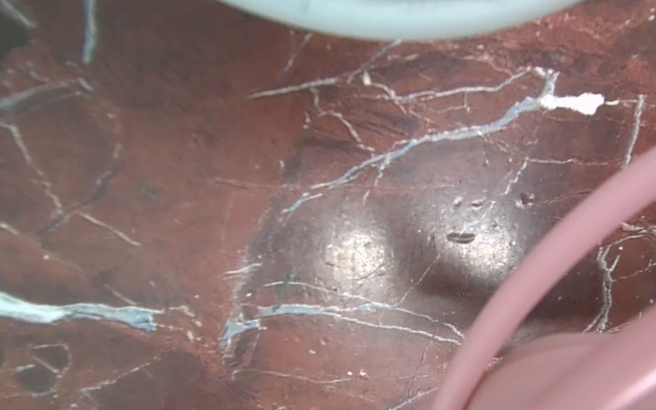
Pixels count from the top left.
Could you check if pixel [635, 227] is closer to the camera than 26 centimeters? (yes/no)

yes

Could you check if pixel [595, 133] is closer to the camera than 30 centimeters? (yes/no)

yes

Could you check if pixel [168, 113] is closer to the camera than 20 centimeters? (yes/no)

yes

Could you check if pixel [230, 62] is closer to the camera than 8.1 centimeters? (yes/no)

no

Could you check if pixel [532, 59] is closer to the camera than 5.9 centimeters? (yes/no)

no

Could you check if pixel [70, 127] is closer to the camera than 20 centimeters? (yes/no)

yes

